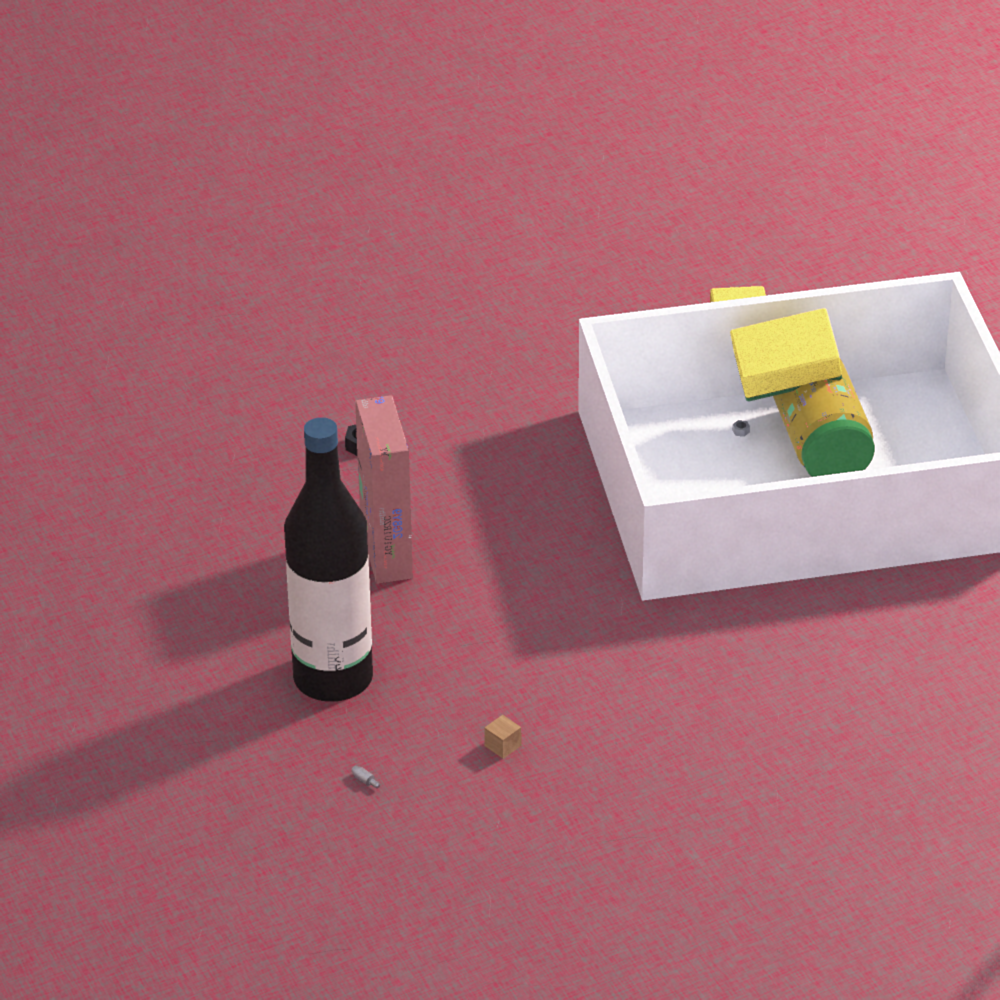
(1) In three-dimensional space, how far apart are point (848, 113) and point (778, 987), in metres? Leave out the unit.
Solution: 1.35
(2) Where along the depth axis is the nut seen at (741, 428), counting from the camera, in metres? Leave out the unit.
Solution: 3.63
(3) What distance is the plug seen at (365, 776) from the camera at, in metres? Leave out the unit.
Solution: 3.25
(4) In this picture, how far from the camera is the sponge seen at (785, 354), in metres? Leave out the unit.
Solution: 3.57
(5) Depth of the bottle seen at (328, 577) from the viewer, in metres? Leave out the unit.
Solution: 3.24
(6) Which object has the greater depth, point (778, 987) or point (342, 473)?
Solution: point (342, 473)
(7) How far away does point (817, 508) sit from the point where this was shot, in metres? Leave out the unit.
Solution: 3.42
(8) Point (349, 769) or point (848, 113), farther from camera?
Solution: point (848, 113)
